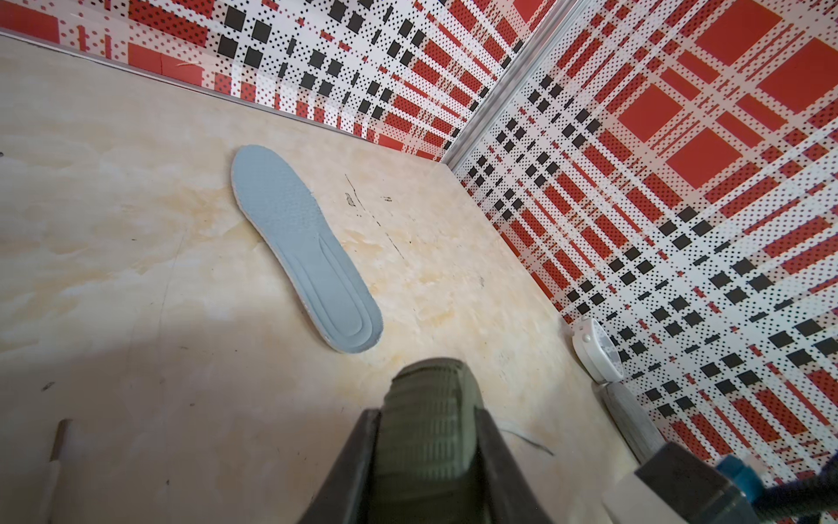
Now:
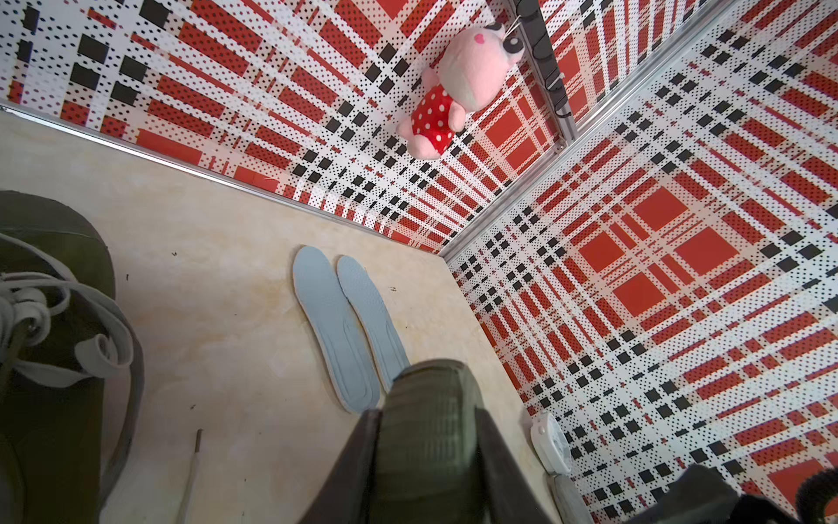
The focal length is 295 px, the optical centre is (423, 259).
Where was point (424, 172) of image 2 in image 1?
[406, 36]
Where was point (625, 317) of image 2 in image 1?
[684, 191]
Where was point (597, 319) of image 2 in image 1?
[645, 201]
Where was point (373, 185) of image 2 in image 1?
[340, 65]
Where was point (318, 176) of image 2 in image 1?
[258, 55]
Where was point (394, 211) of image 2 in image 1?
[376, 105]
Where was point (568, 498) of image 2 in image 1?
[626, 406]
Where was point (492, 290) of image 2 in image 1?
[510, 192]
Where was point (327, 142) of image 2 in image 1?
out of view
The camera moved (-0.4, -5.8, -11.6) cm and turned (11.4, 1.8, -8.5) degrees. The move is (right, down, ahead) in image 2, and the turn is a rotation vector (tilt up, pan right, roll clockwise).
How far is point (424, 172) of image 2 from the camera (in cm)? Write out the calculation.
Same point in image 1: (406, 36)
Lens distortion: small, but non-square pixels can throw off triangulation
Depth by eye ≈ 65.3 cm
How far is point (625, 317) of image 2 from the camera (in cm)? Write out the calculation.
Same point in image 1: (684, 191)
Lens distortion: small
Without the rotation = (684, 191) rotated by (-11.4, -1.8, 8.5) degrees = (667, 288)
Shift in x = 667 - 625 = 42 px
Pixels from centre = 667 - 423 = 244 px
Depth = (focal length * move right - pixels from centre * move ahead) / shift = (295 * (-0.4) - 244 * (-11.6)) / 42 = (-118 - (-2830.4)) / 42 = 2712.4 / 42 = 64.6 cm
